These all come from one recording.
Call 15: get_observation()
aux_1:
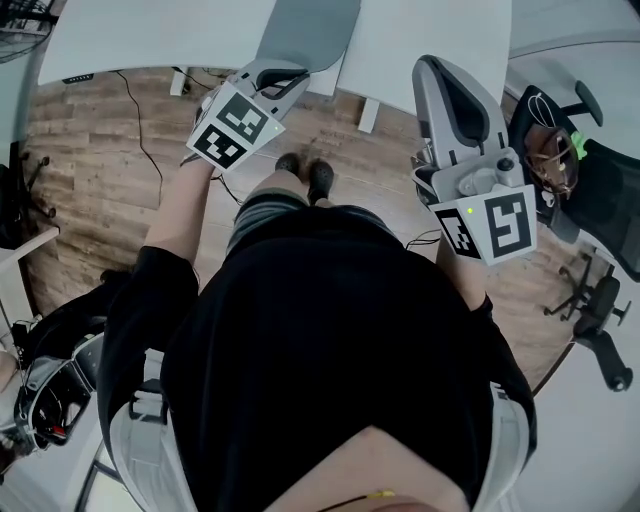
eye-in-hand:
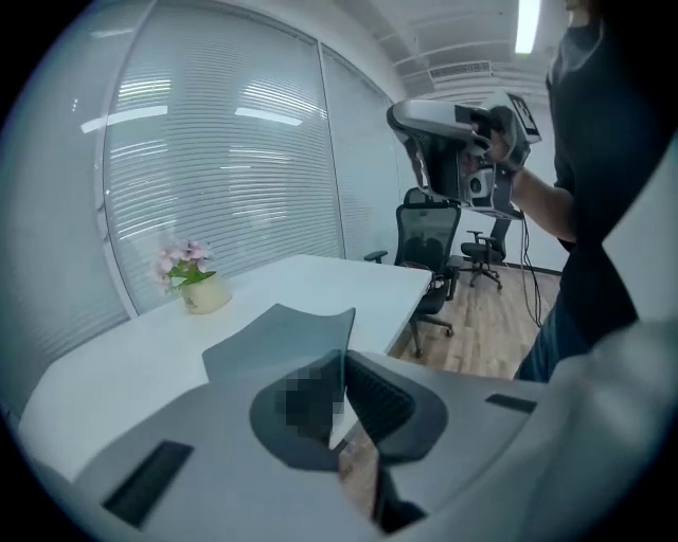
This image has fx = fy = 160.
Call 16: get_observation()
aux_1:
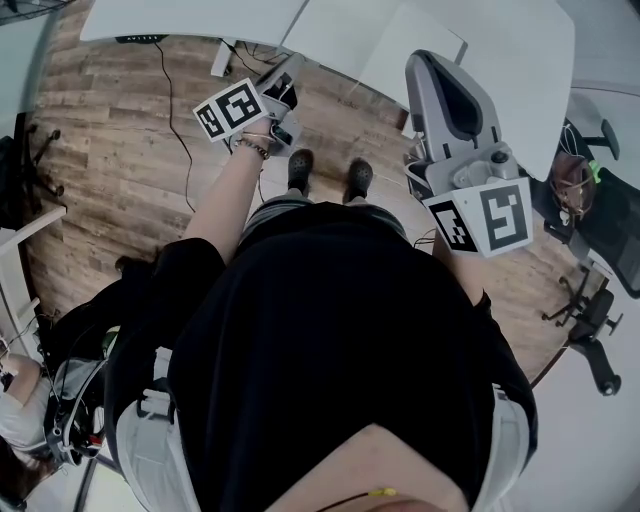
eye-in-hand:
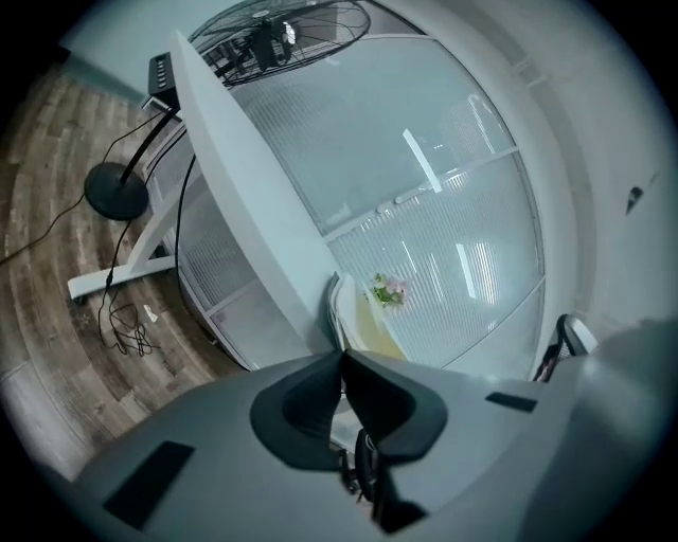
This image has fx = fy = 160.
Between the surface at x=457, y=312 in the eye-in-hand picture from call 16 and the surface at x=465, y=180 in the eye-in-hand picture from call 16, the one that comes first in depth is the surface at x=465, y=180 in the eye-in-hand picture from call 16.
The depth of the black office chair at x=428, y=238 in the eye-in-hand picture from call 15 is 109.3 centimeters.
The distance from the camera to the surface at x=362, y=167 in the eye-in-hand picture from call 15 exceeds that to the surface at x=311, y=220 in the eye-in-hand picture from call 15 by 23.5 centimeters.
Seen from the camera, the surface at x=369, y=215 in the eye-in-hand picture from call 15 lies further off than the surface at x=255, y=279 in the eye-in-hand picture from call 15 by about 69.3 centimeters.
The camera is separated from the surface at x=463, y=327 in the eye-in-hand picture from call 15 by 109.0 centimeters.
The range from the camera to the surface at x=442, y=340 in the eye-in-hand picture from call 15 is 103.0 centimeters.
